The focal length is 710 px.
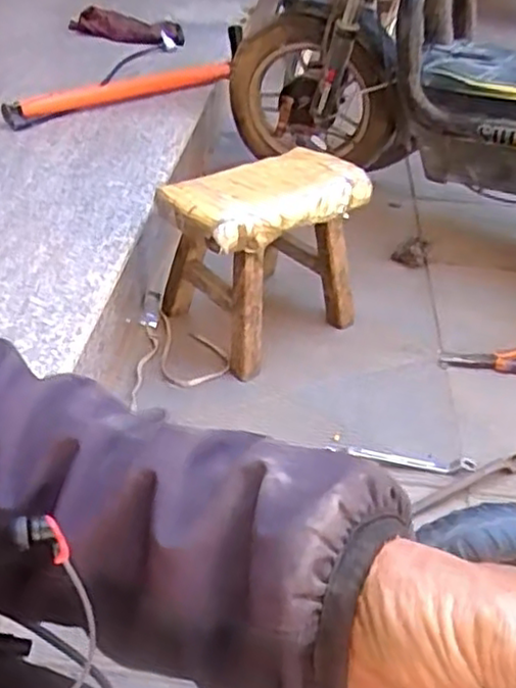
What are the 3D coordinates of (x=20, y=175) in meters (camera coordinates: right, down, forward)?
(-0.400, -0.285, 1.180)

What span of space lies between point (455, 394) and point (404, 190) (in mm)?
623

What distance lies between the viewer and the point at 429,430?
1.003 meters

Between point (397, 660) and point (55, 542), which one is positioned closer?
point (397, 660)

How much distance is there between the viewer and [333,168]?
3.479 ft

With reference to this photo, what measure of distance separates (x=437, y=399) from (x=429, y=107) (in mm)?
504

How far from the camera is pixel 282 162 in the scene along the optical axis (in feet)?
3.569

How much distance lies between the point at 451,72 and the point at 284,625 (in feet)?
3.835

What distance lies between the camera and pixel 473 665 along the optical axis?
19.7 centimetres

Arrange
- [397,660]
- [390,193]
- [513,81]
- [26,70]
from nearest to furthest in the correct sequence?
[397,660] < [513,81] < [390,193] < [26,70]

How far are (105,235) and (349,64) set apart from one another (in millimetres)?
665

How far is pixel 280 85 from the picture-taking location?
150.0 cm

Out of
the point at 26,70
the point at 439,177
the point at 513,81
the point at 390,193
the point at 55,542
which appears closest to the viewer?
the point at 55,542

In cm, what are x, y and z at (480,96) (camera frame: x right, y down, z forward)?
(36.3, -40.5, 115.7)

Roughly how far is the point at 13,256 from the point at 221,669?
0.846 m

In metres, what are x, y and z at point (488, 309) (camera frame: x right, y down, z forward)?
(0.410, -0.061, 1.265)

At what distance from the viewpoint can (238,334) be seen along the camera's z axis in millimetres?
1029

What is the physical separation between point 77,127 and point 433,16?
2.240 feet

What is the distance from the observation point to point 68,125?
1.360 m

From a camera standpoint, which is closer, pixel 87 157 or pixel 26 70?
pixel 87 157

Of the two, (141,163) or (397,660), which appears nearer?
(397,660)

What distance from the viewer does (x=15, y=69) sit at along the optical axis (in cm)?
180.2

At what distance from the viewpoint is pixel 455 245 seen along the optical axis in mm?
1399
